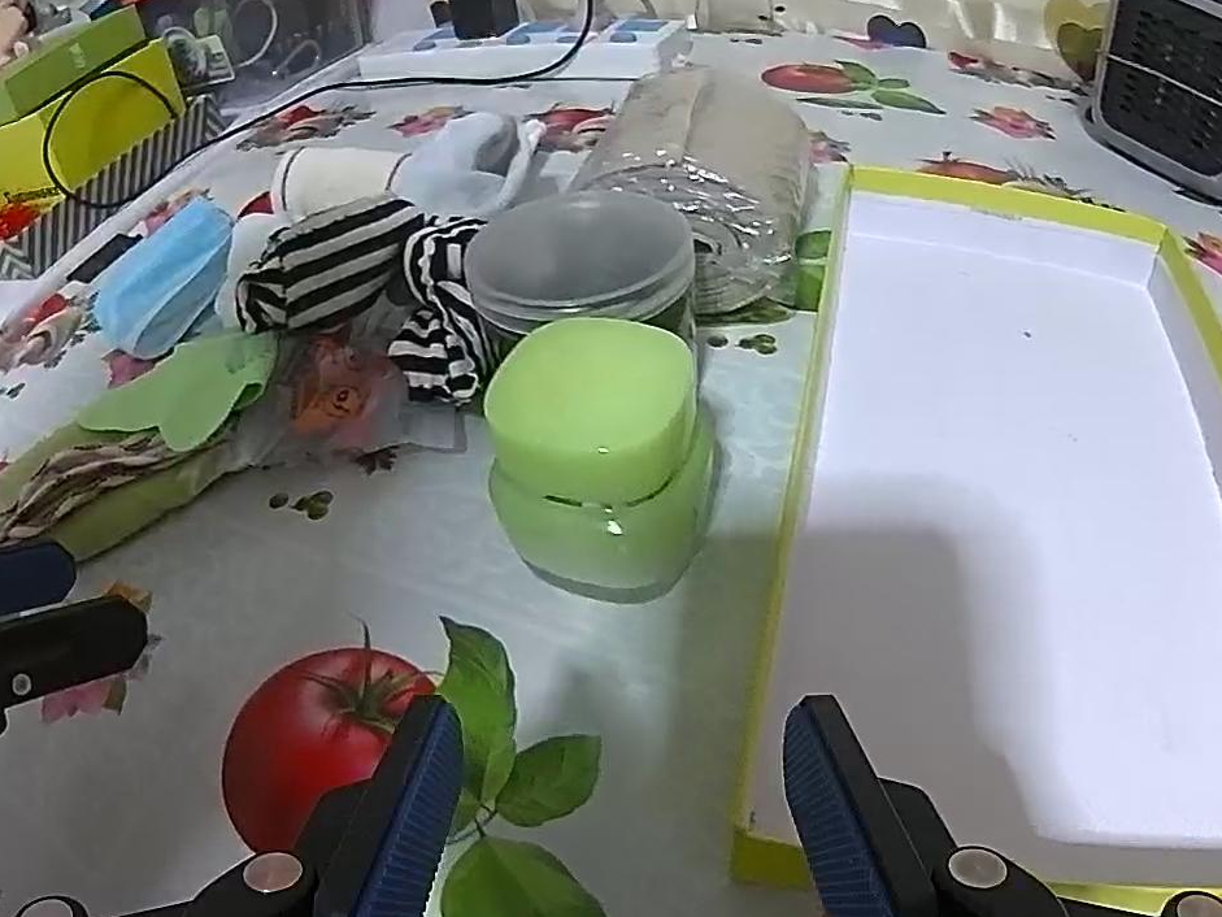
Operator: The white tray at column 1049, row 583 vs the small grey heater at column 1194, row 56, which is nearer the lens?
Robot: The white tray is closer to the camera.
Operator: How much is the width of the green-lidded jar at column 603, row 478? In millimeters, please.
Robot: Somewhere near 55 millimeters.
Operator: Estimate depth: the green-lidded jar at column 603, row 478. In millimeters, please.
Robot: Roughly 180 millimeters from the viewpoint.
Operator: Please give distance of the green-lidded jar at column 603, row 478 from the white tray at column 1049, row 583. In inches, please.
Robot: Best guess: 5.2 inches.
